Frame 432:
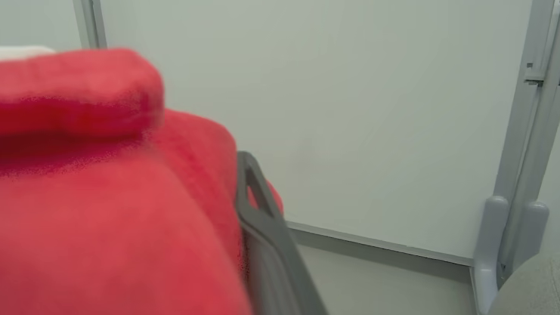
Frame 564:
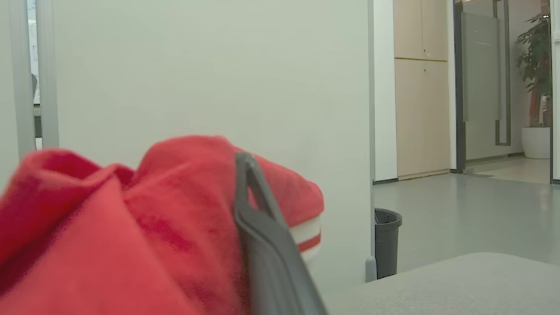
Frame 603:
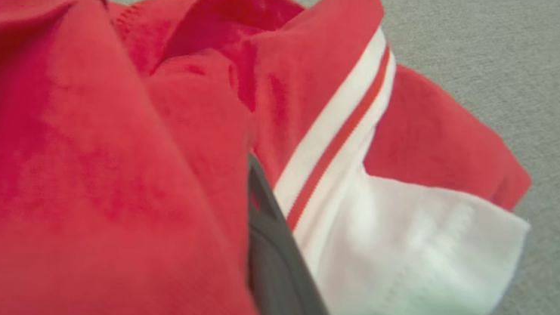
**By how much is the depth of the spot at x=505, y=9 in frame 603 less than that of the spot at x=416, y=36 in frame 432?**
49.4 cm

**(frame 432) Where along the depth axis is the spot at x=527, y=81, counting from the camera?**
72.4 cm

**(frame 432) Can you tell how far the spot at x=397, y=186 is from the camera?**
87.3 cm

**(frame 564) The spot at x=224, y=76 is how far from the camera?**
97.6 cm

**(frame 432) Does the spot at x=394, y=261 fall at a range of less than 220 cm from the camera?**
Yes

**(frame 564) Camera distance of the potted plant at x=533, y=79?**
434.7 cm

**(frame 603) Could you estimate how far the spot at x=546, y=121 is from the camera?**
19.4 cm

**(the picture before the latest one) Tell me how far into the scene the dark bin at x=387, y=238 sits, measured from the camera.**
143.3 cm

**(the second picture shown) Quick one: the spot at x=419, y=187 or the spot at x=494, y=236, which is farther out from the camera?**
The spot at x=419, y=187

